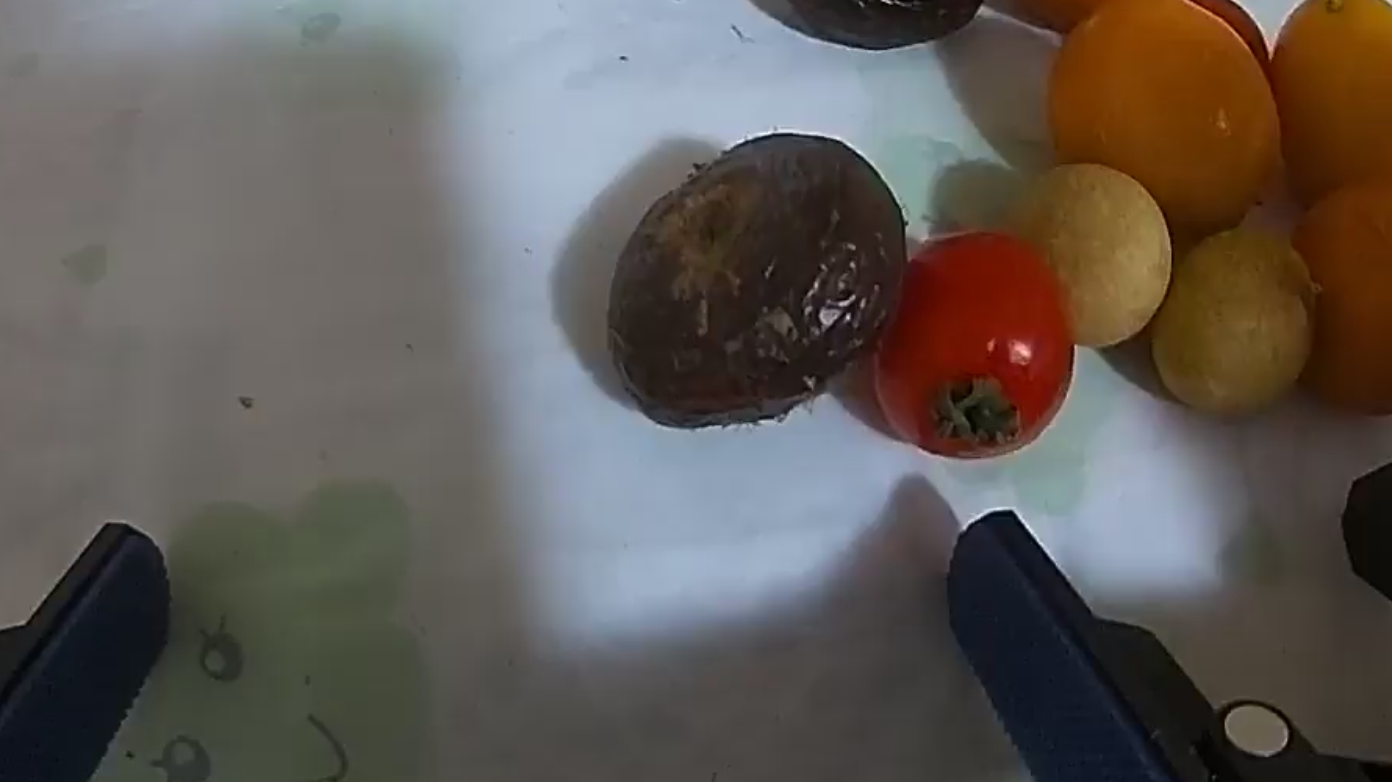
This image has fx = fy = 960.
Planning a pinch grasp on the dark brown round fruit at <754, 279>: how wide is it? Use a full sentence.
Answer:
The real width of the dark brown round fruit at <754, 279> is roughly 4.0 cm.
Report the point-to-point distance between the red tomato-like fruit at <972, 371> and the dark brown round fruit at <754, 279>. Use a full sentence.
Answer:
Between the red tomato-like fruit at <972, 371> and the dark brown round fruit at <754, 279>, the distance is 2.9 cm.
